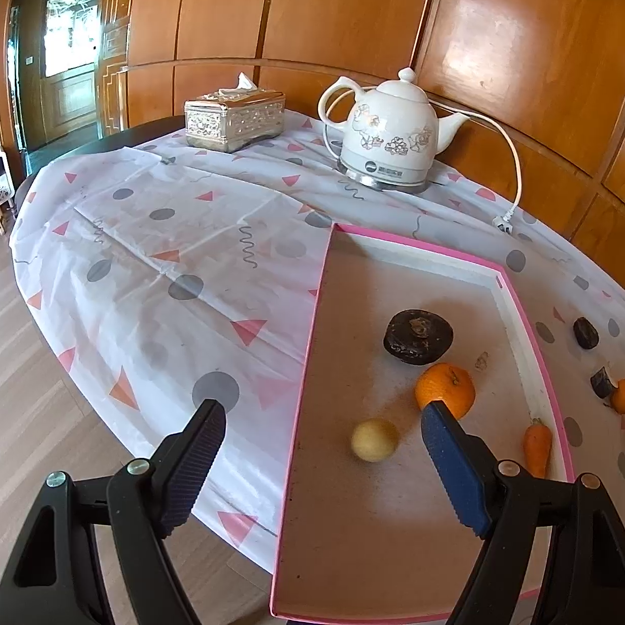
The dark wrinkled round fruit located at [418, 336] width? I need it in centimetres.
4.7 centimetres
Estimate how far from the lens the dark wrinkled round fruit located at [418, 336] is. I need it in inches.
8.1 inches
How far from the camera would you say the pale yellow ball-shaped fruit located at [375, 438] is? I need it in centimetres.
15.3 centimetres
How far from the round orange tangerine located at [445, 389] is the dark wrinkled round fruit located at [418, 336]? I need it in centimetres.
4.6 centimetres
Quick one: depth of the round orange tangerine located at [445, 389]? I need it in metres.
0.171 metres
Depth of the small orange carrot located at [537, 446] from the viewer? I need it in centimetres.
16.5 centimetres
